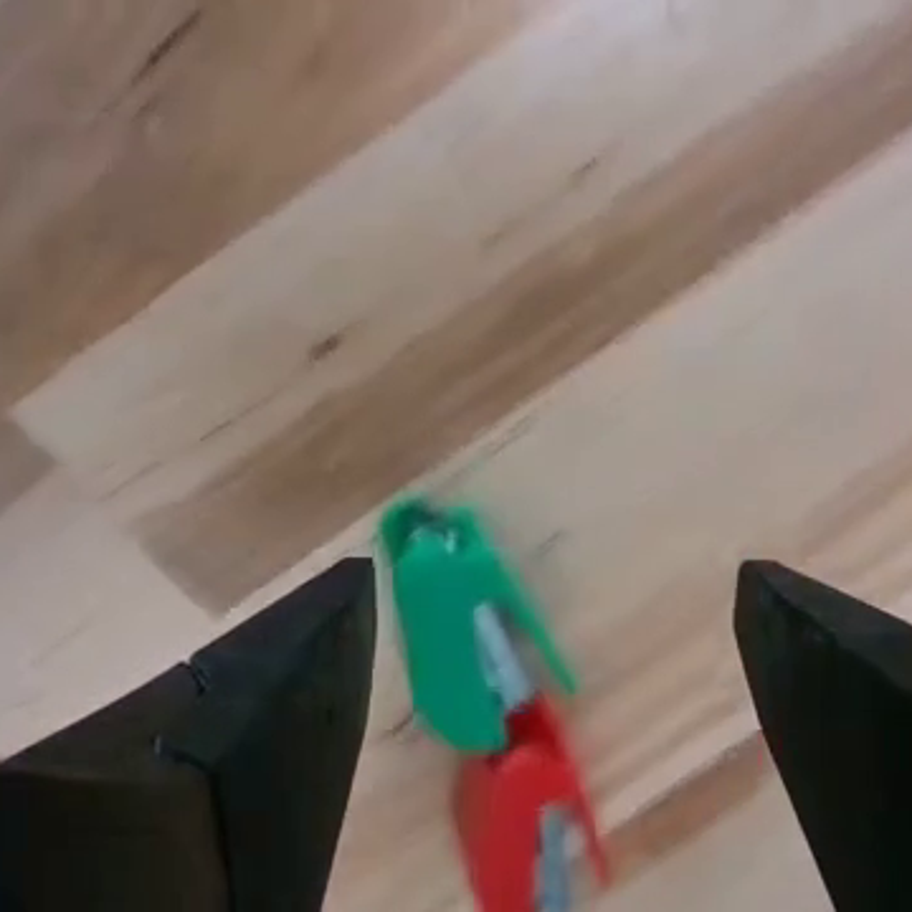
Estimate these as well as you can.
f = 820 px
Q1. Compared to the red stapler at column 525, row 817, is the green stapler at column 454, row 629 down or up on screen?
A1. Up.

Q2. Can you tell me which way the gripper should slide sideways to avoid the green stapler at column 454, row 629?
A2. Right.

